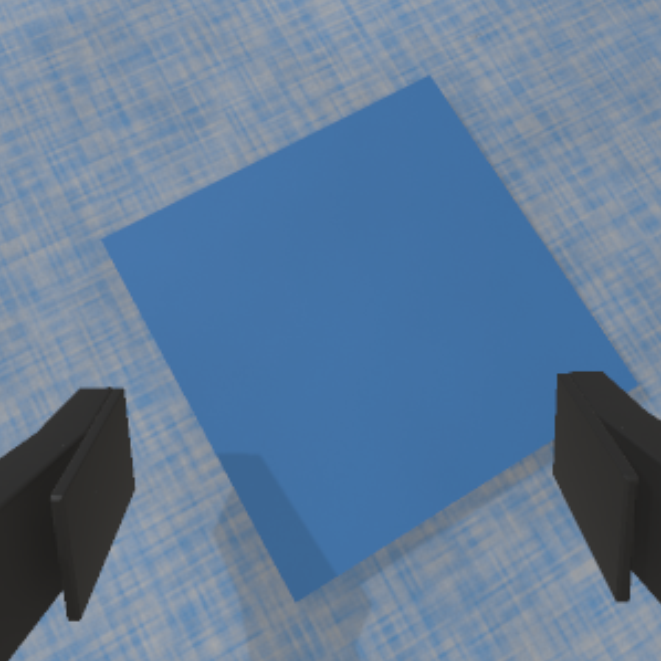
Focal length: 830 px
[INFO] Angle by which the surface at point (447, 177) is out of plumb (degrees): 90
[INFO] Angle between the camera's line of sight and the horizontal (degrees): 77
